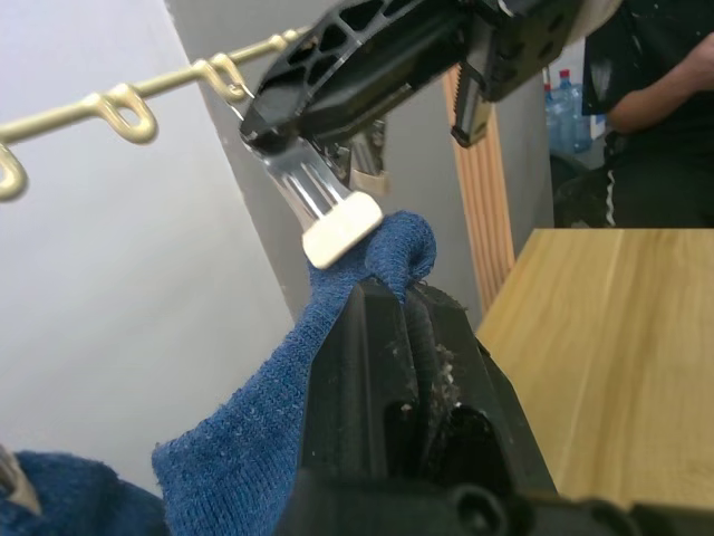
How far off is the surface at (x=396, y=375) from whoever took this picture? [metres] roughly 0.065 metres
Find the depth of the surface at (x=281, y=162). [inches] roughly 4.6 inches
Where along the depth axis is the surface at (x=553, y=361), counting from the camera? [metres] roughly 0.363 metres
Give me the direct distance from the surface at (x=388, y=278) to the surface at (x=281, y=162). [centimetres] roughly 4.6 centimetres
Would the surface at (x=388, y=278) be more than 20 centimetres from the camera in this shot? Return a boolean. false
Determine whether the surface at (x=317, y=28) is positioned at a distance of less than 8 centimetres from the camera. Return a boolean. false
